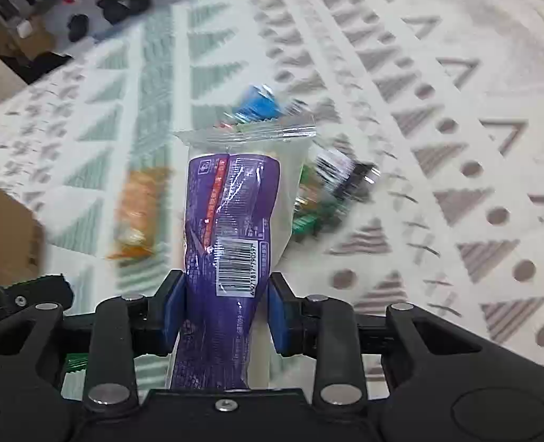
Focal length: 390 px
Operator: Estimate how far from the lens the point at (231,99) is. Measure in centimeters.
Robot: 40.0
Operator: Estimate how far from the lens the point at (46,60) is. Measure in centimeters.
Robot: 142.5
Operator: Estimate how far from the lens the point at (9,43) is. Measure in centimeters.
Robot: 162.3
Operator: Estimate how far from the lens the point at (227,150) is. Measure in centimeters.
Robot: 14.4
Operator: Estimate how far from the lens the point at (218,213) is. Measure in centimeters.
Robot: 13.2
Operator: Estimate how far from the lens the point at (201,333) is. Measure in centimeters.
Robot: 12.5
